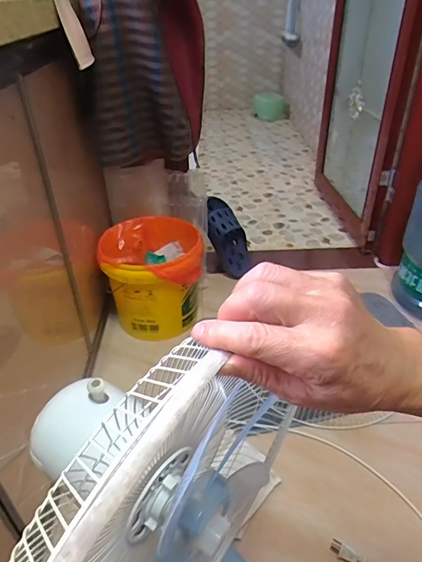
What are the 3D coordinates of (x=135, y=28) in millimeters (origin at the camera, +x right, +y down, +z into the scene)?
(-155, -517, 859)

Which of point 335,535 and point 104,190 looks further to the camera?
point 104,190

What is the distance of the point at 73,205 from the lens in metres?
1.067

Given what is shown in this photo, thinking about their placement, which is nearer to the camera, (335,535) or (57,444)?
(57,444)

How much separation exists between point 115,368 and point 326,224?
106.9 centimetres

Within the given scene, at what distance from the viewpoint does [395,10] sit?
1238 millimetres

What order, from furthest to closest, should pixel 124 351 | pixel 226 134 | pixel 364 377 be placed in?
pixel 226 134, pixel 124 351, pixel 364 377

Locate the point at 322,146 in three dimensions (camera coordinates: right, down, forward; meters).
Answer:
(0.530, -0.636, 1.988)

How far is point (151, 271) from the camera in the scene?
39.02 inches

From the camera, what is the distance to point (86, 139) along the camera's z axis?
3.333ft

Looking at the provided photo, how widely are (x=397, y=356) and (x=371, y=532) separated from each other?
2.060ft

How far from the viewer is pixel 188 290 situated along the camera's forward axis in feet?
3.574

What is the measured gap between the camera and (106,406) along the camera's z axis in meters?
0.415

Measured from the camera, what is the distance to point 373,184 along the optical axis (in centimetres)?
139.7

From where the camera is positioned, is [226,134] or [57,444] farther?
[226,134]

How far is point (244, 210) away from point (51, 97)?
3.435ft

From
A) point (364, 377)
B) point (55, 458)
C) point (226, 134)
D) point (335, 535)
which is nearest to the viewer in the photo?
point (364, 377)

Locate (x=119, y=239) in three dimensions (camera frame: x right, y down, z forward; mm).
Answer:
(-251, -115, 1152)

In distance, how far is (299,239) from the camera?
1.579m

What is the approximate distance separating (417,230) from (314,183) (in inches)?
33.26

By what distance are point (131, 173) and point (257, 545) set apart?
92.4 cm

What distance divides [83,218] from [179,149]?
1.035 ft

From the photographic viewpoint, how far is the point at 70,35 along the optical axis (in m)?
0.804
